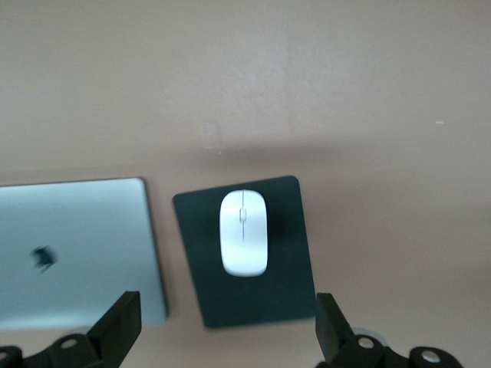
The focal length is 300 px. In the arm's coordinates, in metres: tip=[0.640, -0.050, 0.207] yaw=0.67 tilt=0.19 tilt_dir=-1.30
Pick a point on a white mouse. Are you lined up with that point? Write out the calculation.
White mouse: pixel (242, 210)
Where the gripper would land: (252, 193)
Gap right in the image ≈ -0.011 m
Gap up in the image ≈ -0.018 m
Image right, in the arm's axes = (cos(yaw), sin(yaw)) = (cos(0.67), sin(0.67)) = (0.784, 0.621)
Image up, in the arm's axes = (-sin(yaw), cos(yaw)) = (-0.621, 0.784)
Move = gap right × image right + gap up × image up = -0.011 × (0.784, 0.621) + (-0.018) × (-0.621, 0.784) = (0.003, -0.021) m
New position = tip + move = (0.640, -0.050) + (0.003, -0.021) = (0.643, -0.071) m
Length of the move = √(0.003² + (-0.021)²) = 0.021 m
Lined up (within 0.02 m)? 0.021 ≥ 0.02, so no
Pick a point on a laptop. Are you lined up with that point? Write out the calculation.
Laptop: pixel (77, 244)
Where the gripper would land: (252, 193)
Gap right in the image ≈ -0.233 m
Gap up in the image ≈ -0.070 m
Image right, in the arm's axes = (cos(yaw), sin(yaw)) = (cos(0.67), sin(0.67)) = (0.784, 0.621)
Image up, in the arm's axes = (-sin(yaw), cos(yaw)) = (-0.621, 0.784)
Move = gap right × image right + gap up × image up = -0.233 × (0.784, 0.621) + (-0.070) × (-0.621, 0.784) = (-0.139, -0.200) m
New position = tip + move = (0.640, -0.050) + (-0.139, -0.200) = (0.501, -0.250) m
Length of the move = √((-0.139)² + (-0.200)²) = 0.244 m
Lined up (within 0.02 m)? 0.244 ≥ 0.02, so no
